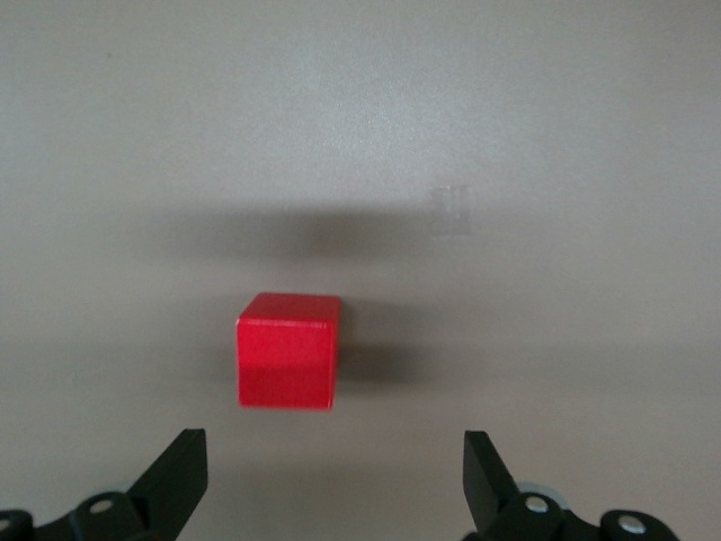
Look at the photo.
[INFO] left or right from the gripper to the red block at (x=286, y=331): left
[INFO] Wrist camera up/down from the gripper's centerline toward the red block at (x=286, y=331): up
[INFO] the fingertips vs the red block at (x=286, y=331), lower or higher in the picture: lower
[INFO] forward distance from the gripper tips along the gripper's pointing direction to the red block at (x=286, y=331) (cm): 5.6
